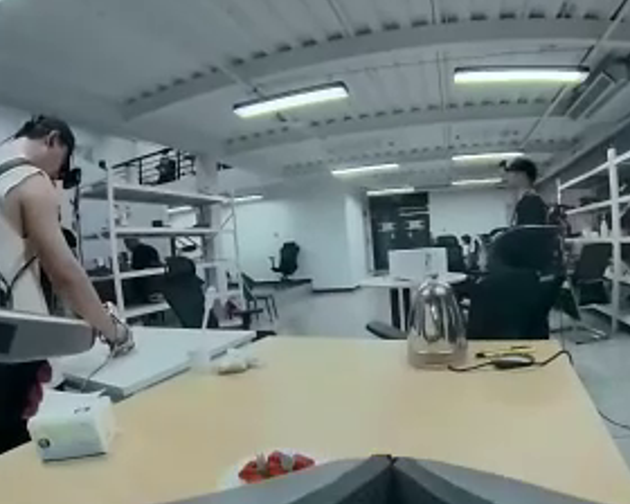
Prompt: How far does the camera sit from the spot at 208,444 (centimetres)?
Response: Roughly 53.0 centimetres.

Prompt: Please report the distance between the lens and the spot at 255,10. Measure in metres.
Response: Close to 2.349 metres.

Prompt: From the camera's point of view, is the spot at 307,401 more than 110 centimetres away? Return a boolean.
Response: false

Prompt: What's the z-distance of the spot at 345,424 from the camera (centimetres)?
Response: I'd estimate 54.7 centimetres.

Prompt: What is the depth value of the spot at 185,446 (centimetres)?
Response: Close to 52.9 centimetres.

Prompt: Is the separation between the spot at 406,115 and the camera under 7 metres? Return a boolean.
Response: true

